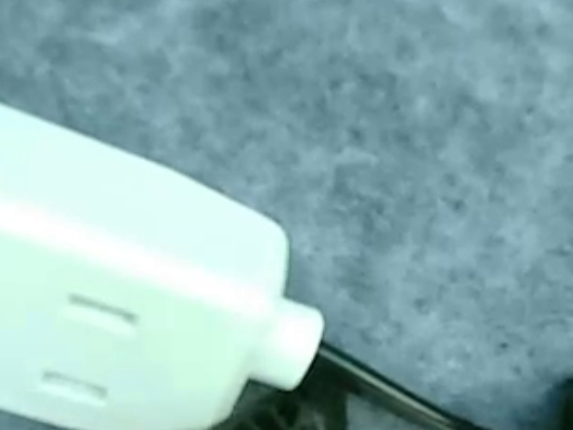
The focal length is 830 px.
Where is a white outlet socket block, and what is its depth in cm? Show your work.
Pixel: (32, 286)
Edges: (12, 411), (90, 139)
Span in the image = √((90 - 12)² + (411 - 139)²) = 283 px
Actual span ≈ 3.3 cm
Distance from the camera = focal length × actual span / span in the image = 830 × 3.3 / 283 = 9.7 cm
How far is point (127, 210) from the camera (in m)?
0.092
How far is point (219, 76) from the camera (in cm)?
9.8
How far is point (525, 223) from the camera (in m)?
0.106
